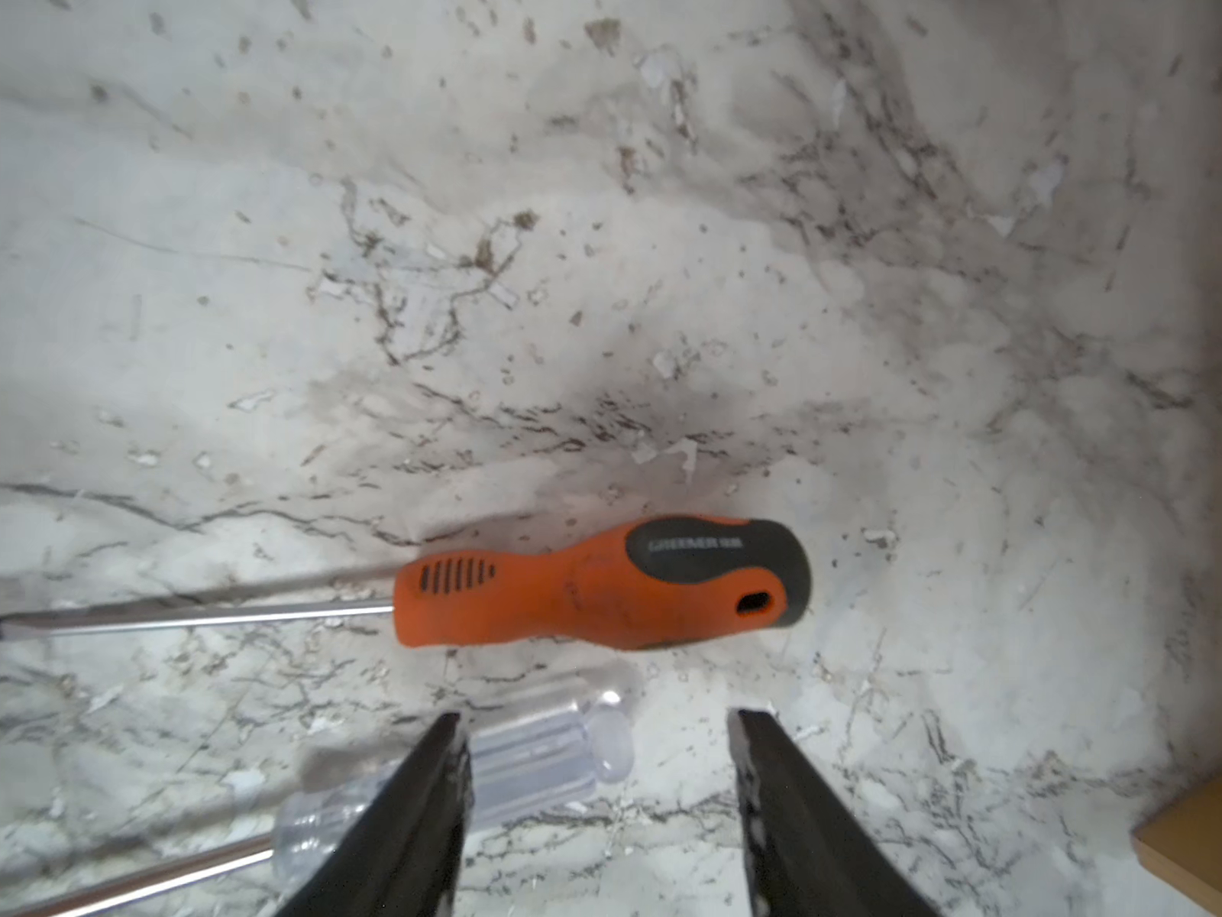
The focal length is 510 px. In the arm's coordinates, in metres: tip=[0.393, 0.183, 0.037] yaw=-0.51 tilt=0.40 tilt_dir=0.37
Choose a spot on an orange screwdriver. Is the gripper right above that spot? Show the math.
Orange screwdriver: at (569, 582)
Going straight down, the gripper lands at: (563, 669)
Error right in the picture ≈ -0.002 m
Error up in the picture ≈ 0.026 m
Picture right, in the arm's axes = (cos(yaw), sin(yaw)) = (cos(-0.51), sin(-0.51)) = (0.873, -0.488)
Picture up, in the arm's axes = (-sin(yaw), cos(yaw)) = (0.488, 0.873)
Move = error right × picture right + error up × picture up = -0.002 × (0.873, -0.488) + 0.026 × (0.488, 0.873) = (0.011, 0.024) m
New position = tip + move = (0.393, 0.183) + (0.011, 0.024) = (0.404, 0.207) m
Length of the move = √(0.011² + 0.024²) = 0.026 m
Lined up (within 0.02 m)? 0.026 ≥ 0.02, so no
